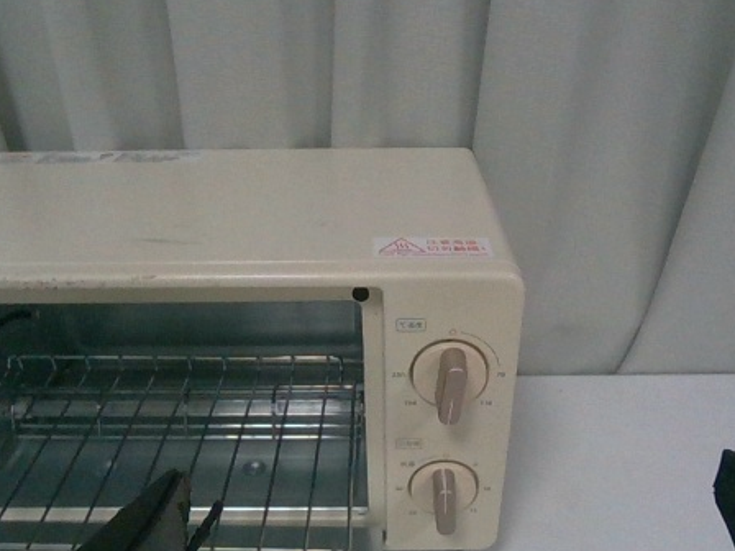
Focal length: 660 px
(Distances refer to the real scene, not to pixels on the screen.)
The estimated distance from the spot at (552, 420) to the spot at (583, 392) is 5.1 cm.
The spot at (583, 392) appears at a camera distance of 54.6 cm.
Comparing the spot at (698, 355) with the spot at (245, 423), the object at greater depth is the spot at (698, 355).
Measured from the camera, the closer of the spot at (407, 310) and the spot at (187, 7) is the spot at (407, 310).
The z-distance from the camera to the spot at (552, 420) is 51.3 cm.
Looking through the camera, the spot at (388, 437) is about 33.1 cm away.
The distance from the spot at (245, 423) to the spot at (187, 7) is 27.4 cm.
